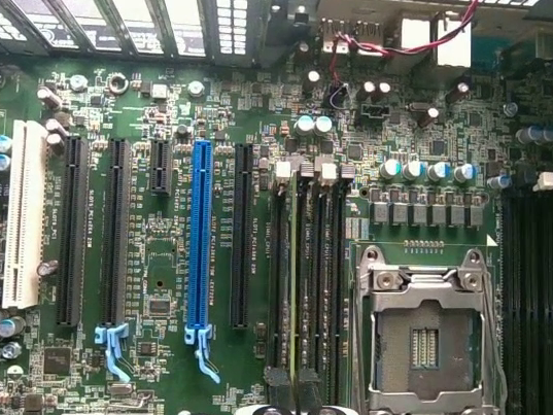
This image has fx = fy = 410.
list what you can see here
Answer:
There's a green circuit board, white, black and blue slots, memory slots, capacitors, a metal socket frame and a red and black wire.
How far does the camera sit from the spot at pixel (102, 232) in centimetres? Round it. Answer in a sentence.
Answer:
Its depth is about 20 centimetres.
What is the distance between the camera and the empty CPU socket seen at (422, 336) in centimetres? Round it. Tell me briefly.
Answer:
Around 21 centimetres.
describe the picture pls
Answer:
A close view from above of a green computer motherboard with expansion slots, memory slots and a metal-framed processor socket.
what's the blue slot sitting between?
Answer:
The blue slot is between a short black slot and a long black slot.
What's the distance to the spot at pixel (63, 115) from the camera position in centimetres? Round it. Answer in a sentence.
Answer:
I'd say 20 centimetres.
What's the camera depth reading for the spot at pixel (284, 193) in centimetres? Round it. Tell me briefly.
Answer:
20 centimetres, roughly.
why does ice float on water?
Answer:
Ice is less dense than liquid water because water expands when it freezes.
